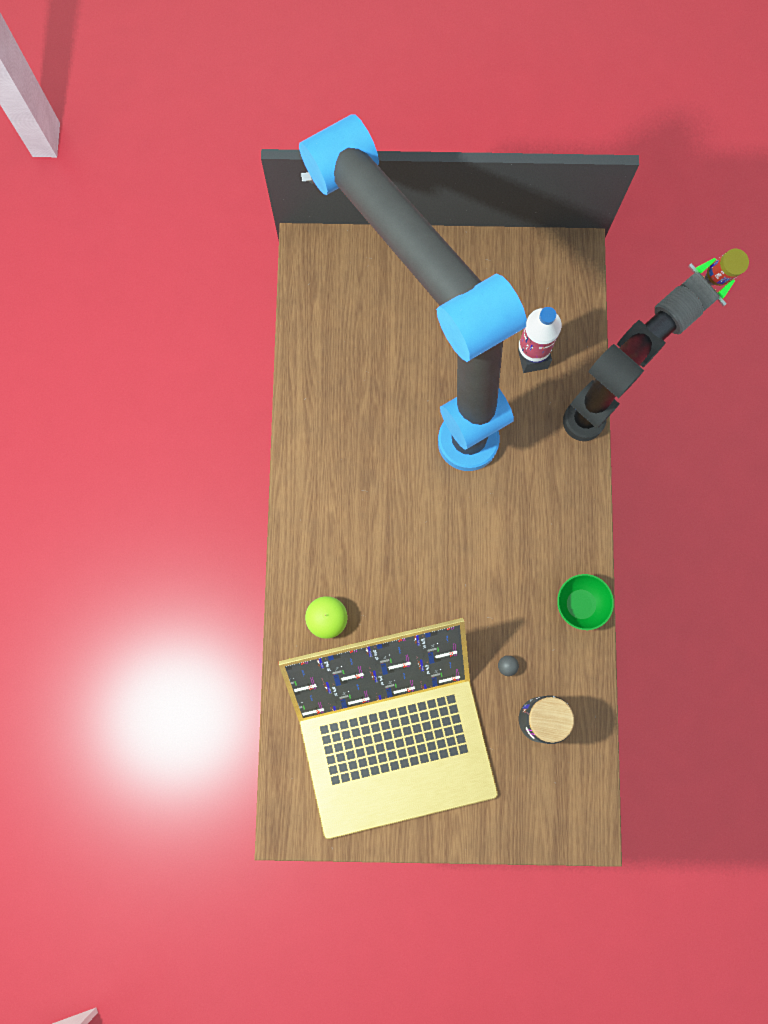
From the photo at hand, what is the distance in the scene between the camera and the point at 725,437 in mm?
3003

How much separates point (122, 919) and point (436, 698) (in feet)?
4.359

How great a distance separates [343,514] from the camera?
204.4 cm

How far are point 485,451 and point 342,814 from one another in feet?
2.444

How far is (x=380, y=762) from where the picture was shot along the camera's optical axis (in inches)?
76.29

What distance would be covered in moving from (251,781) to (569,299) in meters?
1.545

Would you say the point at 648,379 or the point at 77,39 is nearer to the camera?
the point at 648,379

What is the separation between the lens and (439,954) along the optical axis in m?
2.724

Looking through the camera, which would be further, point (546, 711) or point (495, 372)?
point (546, 711)

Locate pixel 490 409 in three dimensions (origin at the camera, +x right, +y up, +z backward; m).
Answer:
(0.185, 0.178, -1.791)

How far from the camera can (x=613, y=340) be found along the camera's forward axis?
3.061 meters

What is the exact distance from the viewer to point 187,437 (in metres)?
2.999

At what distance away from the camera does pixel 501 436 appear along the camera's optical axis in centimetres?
207.6

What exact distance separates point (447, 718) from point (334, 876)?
102.9cm

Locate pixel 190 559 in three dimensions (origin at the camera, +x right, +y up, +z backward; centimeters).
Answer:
(-54.9, -13.5, -292.9)

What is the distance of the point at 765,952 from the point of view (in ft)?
8.946

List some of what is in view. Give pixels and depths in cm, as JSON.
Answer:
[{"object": "bowl", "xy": [585, 602], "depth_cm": 200.7}, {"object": "laptop", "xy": [390, 728], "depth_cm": 195.1}]

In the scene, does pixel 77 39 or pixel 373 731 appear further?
pixel 77 39
